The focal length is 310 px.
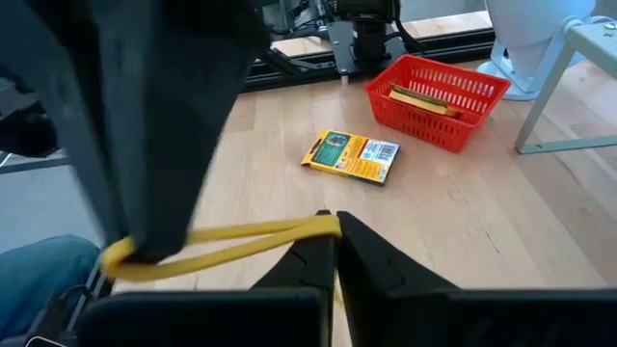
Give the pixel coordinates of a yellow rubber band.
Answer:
[232, 242]

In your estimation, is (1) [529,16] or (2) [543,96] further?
(1) [529,16]

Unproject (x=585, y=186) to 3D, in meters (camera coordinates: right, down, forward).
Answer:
(0.306, 0.015, 0.341)

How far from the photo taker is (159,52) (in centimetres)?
6.9

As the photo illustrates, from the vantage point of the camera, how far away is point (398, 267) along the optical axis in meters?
0.07

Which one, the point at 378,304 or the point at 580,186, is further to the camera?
the point at 580,186

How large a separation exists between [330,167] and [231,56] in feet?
1.01

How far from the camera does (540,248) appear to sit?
0.30m

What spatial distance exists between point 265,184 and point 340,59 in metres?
0.28

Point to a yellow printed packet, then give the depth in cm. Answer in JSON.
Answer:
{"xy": [352, 155], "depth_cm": 40.4}

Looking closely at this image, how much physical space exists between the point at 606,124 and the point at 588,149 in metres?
0.06

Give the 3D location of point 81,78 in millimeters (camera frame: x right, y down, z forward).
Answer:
(-53, -22, 73)

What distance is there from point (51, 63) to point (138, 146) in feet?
0.12

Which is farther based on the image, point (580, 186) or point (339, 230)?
point (580, 186)

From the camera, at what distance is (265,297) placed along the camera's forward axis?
0.111 feet

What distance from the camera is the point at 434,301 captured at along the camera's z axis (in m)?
0.04

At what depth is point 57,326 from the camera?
0.28m

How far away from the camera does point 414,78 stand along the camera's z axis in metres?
0.48

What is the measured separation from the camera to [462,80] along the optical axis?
42.9cm
